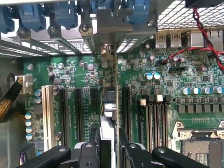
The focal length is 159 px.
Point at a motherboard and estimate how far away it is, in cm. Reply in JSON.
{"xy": [160, 75], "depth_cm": 20.7}
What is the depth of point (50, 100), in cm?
20.7
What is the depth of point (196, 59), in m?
0.20
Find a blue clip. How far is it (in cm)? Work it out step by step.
Location: (65, 13)
Opposite edges: (55, 17), (76, 13)
Size in pixels = sqrt((76 - 55)**2 + (17 - 13)**2) = 21 px
True size ~ 1.2 cm
Distance = focal length * true size / size in pixels = 159 * 1.2 / 21 = 9.1 cm
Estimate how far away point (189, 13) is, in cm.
12.7
